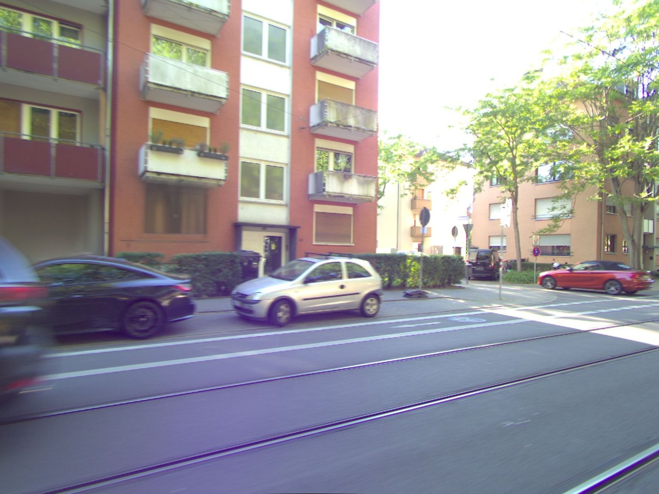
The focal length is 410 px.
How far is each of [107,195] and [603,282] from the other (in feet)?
65.1

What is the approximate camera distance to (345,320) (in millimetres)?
9046

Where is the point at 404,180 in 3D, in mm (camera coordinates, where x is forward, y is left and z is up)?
(44009, -8051, 6912)

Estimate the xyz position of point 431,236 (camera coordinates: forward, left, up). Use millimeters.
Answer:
(46380, -11543, 1138)

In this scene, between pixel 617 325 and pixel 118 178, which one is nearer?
pixel 617 325

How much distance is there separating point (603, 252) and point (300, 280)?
31.0 meters

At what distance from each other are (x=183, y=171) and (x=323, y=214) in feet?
20.9

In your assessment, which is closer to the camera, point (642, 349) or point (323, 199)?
point (642, 349)

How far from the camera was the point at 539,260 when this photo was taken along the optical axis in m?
30.9

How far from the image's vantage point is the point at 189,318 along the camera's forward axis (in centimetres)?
865

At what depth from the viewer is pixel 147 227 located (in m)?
13.8

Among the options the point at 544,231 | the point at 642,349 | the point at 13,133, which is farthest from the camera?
the point at 544,231

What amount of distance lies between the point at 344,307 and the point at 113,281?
7.67m

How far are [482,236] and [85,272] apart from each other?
38.8 m

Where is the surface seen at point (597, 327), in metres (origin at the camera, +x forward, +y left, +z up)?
(8.48, -5.49, -1.58)

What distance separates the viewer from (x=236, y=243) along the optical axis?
49.4ft

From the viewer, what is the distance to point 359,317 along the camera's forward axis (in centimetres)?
935

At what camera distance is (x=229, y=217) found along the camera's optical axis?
50.0 feet

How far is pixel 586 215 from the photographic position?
101ft

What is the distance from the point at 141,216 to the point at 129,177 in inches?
51.7

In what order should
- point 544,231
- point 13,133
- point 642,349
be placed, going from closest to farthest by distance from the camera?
point 642,349 < point 13,133 < point 544,231

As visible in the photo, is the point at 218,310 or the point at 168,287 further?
the point at 218,310

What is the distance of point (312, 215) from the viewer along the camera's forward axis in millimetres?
17331
